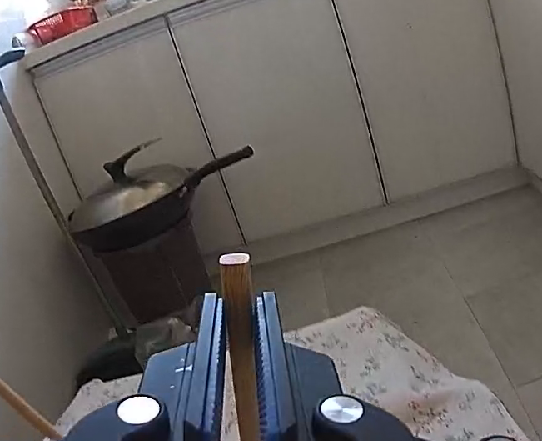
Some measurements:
lens-to-point <85, 58> distance:
4.0 feet
lens-to-point <387, 107> distance:
4.2 feet
lens-to-point <297, 156> distance:
4.4 feet
lens-to-point <391, 15> distance:
3.9 feet
lens-to-point <507, 250> distance:
3.8 feet
lens-to-point <50, 362> distance:
3.4 feet
measured depth of point <383, 270>:
4.2 feet
